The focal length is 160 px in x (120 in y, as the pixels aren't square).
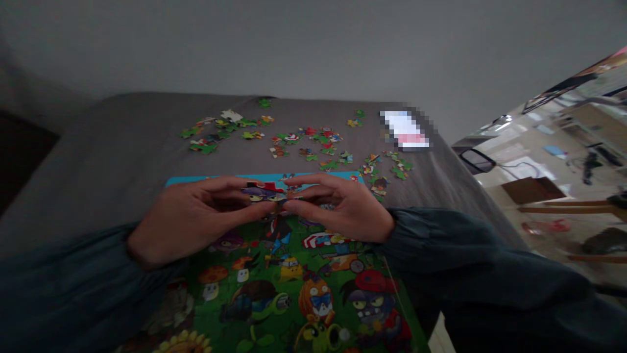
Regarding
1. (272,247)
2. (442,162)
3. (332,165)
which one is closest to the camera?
(272,247)

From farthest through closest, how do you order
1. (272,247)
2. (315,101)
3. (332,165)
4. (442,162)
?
1. (315,101)
2. (442,162)
3. (332,165)
4. (272,247)

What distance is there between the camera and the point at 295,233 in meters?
0.213

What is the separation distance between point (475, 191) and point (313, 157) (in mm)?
335

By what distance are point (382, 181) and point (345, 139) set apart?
0.139m

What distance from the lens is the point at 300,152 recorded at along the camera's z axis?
0.292 m

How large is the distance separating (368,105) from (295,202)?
40.5 cm

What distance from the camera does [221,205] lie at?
0.182 metres

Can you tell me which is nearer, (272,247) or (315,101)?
(272,247)

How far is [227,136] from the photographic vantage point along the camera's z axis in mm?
281

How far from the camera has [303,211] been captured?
6.13 inches

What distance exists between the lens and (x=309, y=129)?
0.329m

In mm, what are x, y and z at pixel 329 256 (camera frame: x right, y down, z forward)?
(14, 137, 204)

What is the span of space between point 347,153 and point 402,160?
120 millimetres

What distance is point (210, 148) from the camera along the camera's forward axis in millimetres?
261

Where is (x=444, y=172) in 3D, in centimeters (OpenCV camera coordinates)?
(26.5, -1.4, 32.9)

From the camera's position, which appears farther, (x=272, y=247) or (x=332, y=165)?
(x=332, y=165)

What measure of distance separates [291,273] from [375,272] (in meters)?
0.107

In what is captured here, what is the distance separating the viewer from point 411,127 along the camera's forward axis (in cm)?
40.0

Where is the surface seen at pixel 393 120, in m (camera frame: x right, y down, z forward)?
(0.187, -0.187, 0.390)

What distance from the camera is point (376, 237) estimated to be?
0.156 metres

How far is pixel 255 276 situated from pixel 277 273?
0.96 inches
